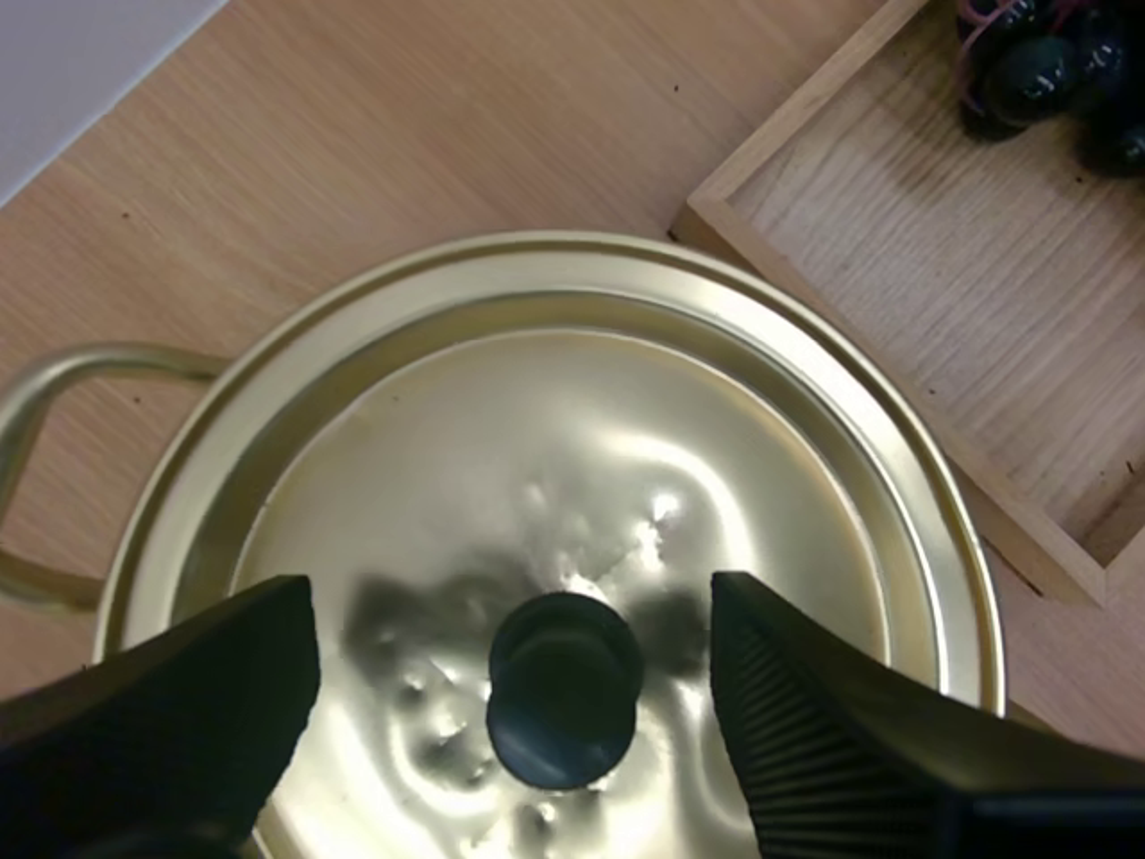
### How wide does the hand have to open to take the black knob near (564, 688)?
0.023 metres

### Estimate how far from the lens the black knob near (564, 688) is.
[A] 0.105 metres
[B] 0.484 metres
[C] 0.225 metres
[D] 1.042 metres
[A] 0.105 metres

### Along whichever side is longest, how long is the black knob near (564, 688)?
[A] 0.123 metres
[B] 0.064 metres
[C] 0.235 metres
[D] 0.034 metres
[D] 0.034 metres

